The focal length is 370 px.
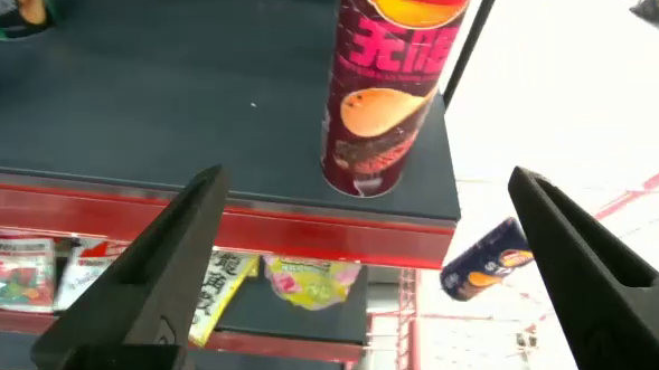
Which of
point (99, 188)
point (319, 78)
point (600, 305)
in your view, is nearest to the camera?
point (600, 305)

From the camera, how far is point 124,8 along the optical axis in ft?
1.30

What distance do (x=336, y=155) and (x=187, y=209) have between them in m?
0.16

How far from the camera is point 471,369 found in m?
1.05

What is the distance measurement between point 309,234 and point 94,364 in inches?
8.37

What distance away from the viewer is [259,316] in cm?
62.3

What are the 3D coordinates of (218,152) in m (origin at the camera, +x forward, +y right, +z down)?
(0.285, -0.084, -0.025)

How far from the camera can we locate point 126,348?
6.4 centimetres

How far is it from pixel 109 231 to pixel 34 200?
0.05 meters

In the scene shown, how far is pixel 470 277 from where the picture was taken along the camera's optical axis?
521 mm

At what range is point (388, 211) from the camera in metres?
0.27

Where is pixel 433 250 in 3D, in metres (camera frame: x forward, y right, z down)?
(0.279, 0.079, 0.051)

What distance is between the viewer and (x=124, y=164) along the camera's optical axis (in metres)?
0.27

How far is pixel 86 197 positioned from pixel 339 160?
17.7 cm

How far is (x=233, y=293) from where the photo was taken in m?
0.62

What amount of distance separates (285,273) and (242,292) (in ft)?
0.38

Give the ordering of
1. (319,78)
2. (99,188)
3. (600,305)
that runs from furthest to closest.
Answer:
(319,78)
(99,188)
(600,305)

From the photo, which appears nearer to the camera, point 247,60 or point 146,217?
point 146,217

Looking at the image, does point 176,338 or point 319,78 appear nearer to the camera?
point 176,338

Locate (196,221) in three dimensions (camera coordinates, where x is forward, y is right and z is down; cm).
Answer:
(9.7, -3.5, 1.0)

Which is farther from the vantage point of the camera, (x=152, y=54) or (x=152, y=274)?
(x=152, y=54)

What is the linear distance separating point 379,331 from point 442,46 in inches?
41.74

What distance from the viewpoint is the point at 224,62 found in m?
0.36
